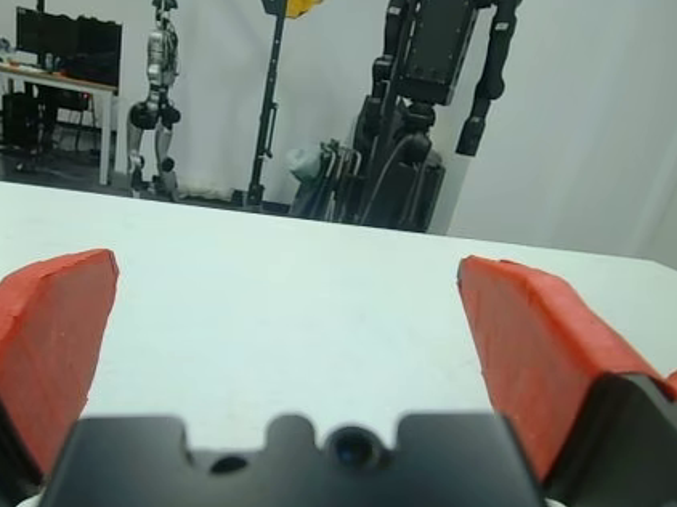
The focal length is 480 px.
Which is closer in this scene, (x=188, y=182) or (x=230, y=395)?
(x=230, y=395)

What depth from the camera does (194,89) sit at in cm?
278.9

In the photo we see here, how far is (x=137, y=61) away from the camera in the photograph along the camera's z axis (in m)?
2.72

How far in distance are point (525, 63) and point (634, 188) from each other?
3.112ft

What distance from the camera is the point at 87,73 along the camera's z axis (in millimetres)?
3077

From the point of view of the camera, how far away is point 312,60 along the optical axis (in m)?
2.88

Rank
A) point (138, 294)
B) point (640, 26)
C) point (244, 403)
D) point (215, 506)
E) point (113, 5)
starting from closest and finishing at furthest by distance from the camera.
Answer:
point (215, 506)
point (244, 403)
point (138, 294)
point (640, 26)
point (113, 5)

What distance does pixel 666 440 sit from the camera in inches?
2.73

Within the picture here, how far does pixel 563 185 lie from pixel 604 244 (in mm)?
456

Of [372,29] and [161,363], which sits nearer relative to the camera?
[161,363]

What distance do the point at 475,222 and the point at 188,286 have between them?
230.0 centimetres

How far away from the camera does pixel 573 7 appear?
7.963 ft

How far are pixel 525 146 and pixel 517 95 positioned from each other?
0.25 m

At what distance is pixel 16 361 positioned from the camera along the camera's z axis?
0.260 feet

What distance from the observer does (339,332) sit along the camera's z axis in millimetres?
374

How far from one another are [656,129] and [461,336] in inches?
111.55

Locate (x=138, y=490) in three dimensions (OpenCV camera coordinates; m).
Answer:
(-0.022, 0.026, 0.048)

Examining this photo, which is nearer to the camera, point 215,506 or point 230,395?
point 215,506

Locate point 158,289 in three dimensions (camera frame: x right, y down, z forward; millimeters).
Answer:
(-145, 28, 376)

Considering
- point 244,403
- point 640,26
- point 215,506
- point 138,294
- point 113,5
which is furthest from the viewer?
point 113,5

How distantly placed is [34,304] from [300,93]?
2.99m

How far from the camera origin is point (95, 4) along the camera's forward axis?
12.068ft

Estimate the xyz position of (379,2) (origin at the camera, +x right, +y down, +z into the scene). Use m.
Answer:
(0.216, -1.375, 2.879)
